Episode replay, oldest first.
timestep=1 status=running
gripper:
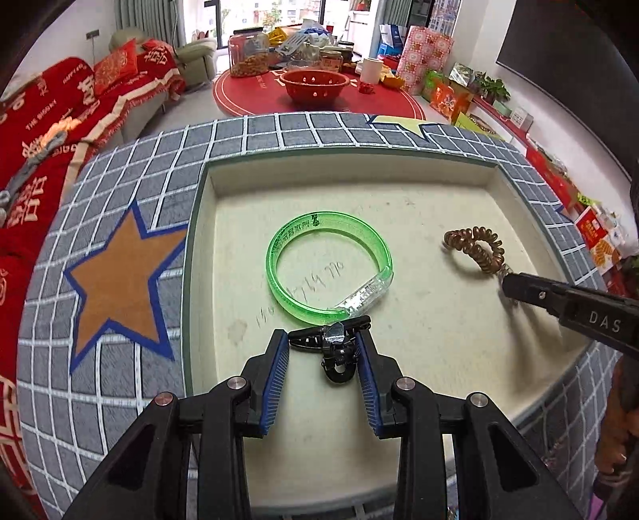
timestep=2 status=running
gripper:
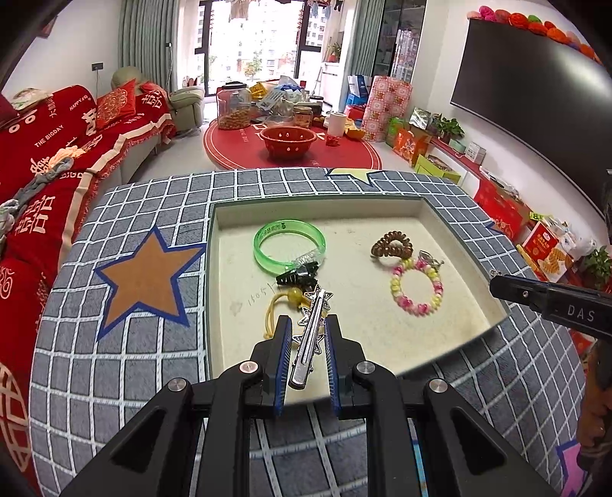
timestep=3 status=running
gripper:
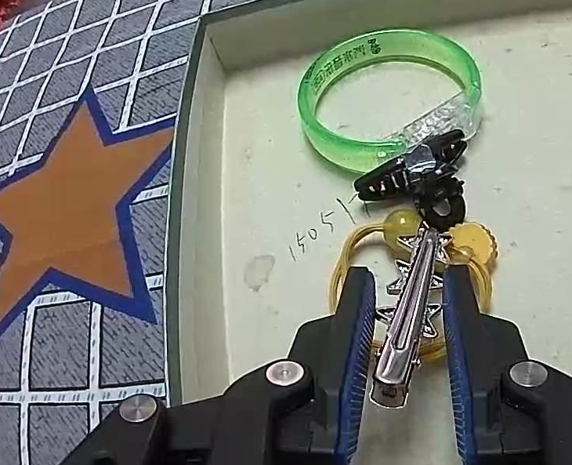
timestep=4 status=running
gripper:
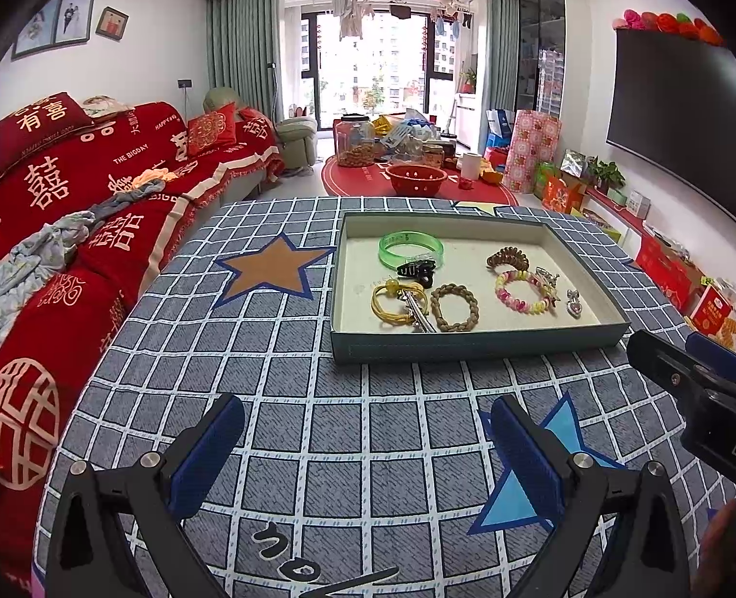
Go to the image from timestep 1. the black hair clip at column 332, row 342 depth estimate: 115 mm
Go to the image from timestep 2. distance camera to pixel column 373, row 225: 303 mm
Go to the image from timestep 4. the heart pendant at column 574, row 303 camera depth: 269 mm
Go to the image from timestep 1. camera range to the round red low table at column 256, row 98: 557 mm
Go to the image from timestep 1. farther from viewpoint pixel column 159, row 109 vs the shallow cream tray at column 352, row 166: pixel column 159, row 109
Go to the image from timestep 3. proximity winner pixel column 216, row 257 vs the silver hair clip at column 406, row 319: the silver hair clip at column 406, row 319
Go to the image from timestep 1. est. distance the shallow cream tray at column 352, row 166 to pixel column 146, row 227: 179 mm
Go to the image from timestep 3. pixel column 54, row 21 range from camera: 337 mm
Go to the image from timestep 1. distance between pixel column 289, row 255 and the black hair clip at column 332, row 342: 68 mm
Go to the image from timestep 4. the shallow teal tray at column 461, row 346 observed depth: 215 mm
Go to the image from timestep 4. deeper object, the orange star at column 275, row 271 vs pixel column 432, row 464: the orange star at column 275, row 271
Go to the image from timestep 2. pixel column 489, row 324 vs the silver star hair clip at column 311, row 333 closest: the silver star hair clip at column 311, row 333
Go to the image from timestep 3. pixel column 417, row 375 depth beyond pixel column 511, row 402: 70 mm
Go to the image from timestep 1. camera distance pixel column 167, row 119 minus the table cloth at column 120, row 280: 1186 mm
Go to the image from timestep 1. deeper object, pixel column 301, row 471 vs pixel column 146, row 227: pixel column 146, row 227
